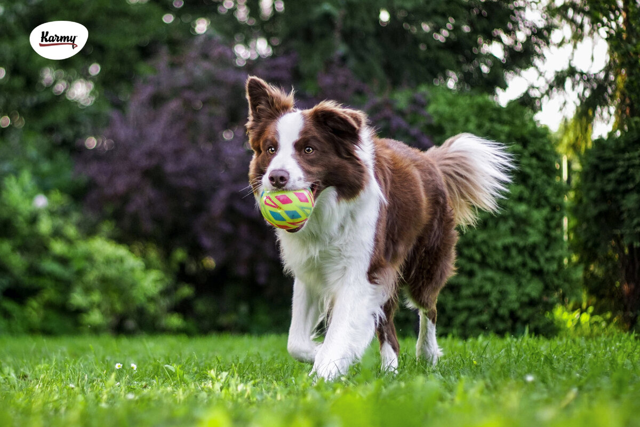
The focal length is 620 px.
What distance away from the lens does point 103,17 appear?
11.6 meters

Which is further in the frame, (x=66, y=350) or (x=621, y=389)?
(x=66, y=350)

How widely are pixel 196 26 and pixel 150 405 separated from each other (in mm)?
10501

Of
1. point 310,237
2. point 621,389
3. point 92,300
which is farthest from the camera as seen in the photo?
point 92,300

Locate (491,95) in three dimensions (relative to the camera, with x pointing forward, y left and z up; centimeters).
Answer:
(860, -238, 163)

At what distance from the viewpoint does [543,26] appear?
7.58 metres

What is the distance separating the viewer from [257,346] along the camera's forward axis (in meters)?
6.65

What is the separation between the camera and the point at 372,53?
10.1 metres

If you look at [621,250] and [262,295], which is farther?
[262,295]

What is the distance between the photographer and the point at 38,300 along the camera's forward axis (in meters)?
9.45

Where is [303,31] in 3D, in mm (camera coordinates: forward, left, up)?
(10477, 284, 3070)

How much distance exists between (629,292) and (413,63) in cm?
505

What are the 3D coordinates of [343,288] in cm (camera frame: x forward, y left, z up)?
(382, -14, -46)

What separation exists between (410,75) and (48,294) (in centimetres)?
652

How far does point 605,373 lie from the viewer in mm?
3037

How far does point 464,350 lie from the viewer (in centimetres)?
445

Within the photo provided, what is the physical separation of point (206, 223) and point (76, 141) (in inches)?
151

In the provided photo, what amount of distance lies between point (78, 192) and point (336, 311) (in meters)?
8.01

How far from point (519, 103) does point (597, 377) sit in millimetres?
5594

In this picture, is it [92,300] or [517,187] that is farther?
[92,300]

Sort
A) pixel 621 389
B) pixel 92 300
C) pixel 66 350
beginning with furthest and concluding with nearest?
pixel 92 300, pixel 66 350, pixel 621 389

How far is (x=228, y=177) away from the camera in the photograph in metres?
9.23

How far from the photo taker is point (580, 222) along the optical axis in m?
6.95
